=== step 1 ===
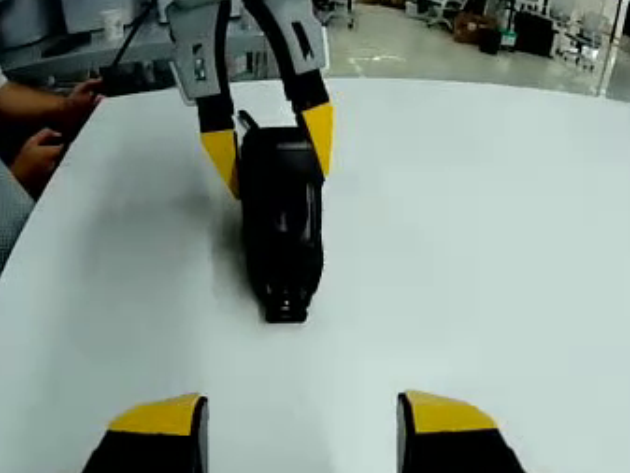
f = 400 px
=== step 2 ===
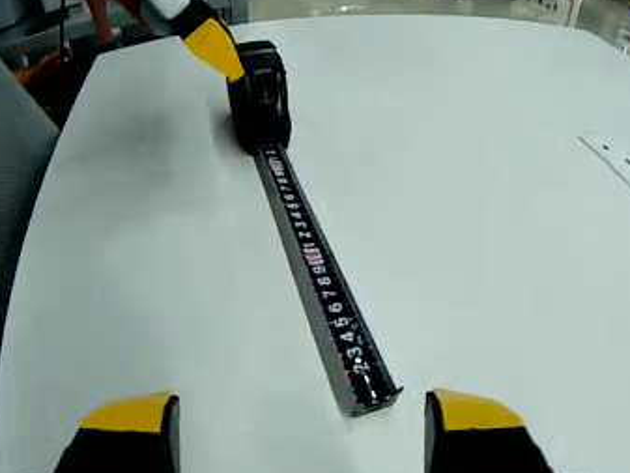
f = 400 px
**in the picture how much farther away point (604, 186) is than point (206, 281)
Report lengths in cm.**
7.8

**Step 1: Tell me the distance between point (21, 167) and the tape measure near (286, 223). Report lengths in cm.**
61.2

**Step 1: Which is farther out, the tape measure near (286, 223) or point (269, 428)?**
tape measure near (286, 223)

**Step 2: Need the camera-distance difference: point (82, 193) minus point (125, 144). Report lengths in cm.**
-4.9

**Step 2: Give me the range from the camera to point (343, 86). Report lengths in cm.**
42.8

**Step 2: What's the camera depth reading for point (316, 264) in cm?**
24.3

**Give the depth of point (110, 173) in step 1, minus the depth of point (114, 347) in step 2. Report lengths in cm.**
12.8

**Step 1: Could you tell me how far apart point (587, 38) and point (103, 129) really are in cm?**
587.0

